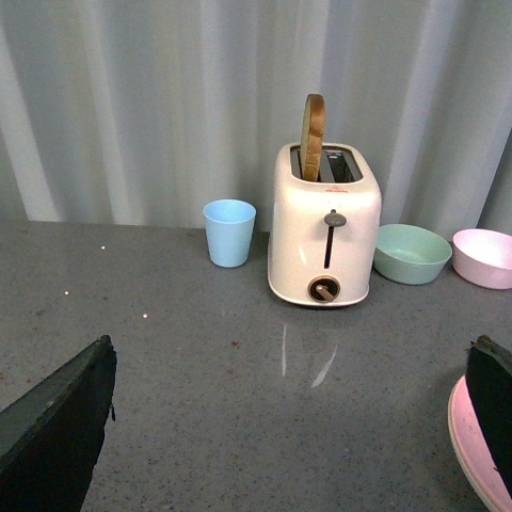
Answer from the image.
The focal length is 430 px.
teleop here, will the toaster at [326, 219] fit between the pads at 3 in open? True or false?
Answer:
False
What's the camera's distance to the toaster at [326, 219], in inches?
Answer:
18.7 in
